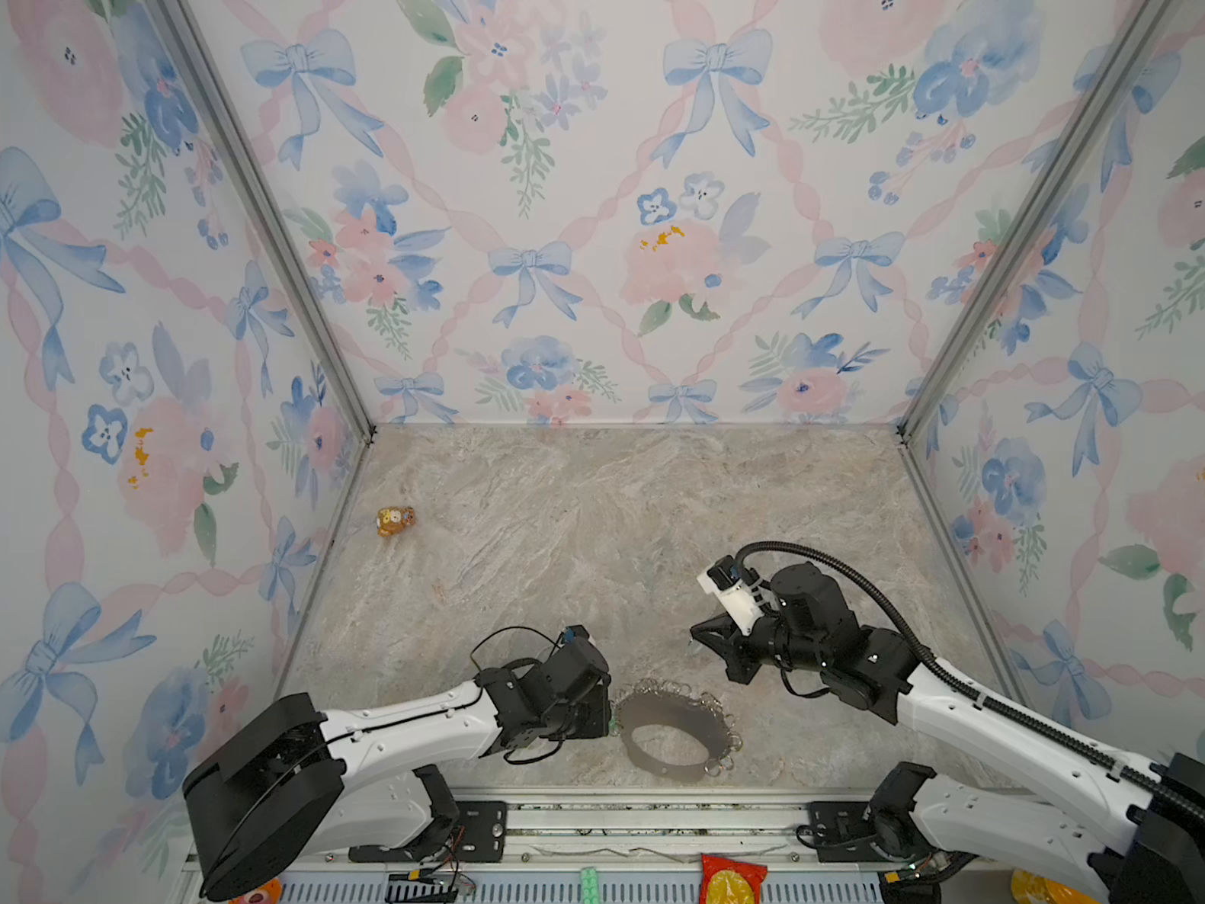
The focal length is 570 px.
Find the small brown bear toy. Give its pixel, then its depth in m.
(389, 520), 1.040 m
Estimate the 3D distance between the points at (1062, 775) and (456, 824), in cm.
61.0
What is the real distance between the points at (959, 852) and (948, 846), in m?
0.016
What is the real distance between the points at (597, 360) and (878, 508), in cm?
62.1
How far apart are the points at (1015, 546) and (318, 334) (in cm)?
128.0
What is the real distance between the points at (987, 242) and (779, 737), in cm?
87.2
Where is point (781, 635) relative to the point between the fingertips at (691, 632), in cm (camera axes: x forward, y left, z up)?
-11.6, -8.8, 2.6
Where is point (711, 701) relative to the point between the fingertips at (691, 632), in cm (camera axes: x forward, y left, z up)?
8.0, -4.2, -12.6
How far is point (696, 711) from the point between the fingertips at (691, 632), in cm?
16.0
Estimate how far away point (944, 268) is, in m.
0.994
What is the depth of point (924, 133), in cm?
82.9
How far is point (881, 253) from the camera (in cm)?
97.2
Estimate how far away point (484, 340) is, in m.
1.103
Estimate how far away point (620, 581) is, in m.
0.999
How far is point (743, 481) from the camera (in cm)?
114.8
